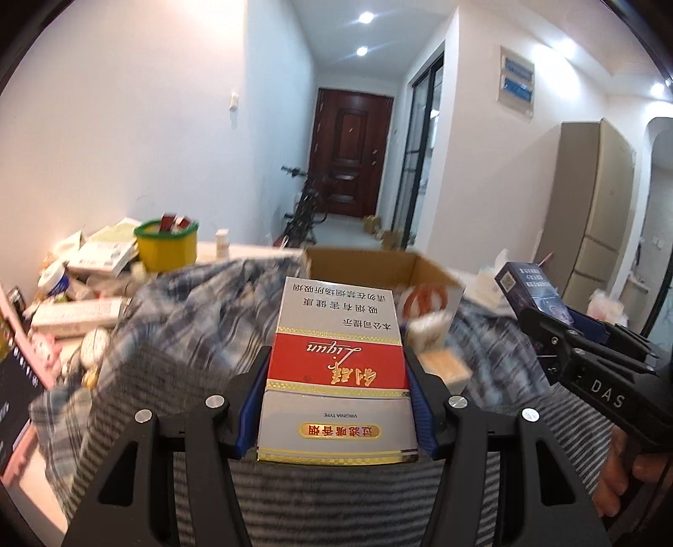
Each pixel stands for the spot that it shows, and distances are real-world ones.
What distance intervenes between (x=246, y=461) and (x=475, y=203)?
1784mm

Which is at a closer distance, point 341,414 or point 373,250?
point 341,414

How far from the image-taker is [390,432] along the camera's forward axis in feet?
0.265

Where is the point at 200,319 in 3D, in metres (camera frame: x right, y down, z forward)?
(-0.179, 0.047, 0.307)

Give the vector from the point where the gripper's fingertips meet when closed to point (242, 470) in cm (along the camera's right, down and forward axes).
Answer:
(-6.5, 9.5, 0.7)

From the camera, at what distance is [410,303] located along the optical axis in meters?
0.321

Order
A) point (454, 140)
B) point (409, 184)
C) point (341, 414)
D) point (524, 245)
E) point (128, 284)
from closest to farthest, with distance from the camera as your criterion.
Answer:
point (341, 414) → point (128, 284) → point (454, 140) → point (524, 245) → point (409, 184)

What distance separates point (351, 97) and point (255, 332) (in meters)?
4.305

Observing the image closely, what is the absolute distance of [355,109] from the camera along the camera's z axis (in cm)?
344.3

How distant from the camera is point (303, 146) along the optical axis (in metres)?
3.203

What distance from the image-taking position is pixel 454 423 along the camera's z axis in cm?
6.6

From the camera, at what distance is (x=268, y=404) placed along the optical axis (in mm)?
81

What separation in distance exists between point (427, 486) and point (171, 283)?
1.383ft

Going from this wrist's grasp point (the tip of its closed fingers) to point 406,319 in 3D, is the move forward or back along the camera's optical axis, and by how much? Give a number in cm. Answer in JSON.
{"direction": "forward", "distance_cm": 20.0}

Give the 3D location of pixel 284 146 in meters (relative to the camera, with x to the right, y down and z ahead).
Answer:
(-0.516, -1.375, 2.283)

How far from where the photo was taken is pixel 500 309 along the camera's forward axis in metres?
0.507

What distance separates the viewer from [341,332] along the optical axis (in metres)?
0.108

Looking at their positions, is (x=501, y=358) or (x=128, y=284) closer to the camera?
(x=501, y=358)

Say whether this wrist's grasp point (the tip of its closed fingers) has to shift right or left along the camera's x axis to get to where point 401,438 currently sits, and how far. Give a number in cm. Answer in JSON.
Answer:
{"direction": "right", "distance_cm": 2.4}

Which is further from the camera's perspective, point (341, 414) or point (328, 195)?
point (328, 195)

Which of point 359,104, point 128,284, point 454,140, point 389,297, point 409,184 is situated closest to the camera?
point 389,297

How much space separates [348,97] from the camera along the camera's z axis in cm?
335.5

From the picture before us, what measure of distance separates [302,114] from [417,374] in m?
3.422

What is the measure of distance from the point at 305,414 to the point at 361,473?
0.401ft

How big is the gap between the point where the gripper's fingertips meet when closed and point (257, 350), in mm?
206

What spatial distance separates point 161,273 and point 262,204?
171.3 cm

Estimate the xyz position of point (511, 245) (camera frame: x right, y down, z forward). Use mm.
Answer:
(1294, -289, 1577)
